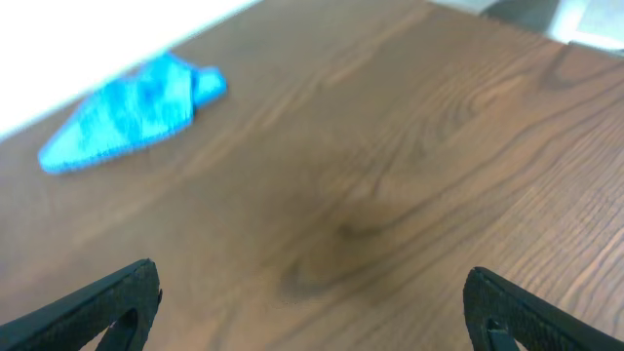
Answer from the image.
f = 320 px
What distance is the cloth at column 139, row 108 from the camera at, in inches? approx. 18.1 inches
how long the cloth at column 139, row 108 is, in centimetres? approx. 29.0 centimetres
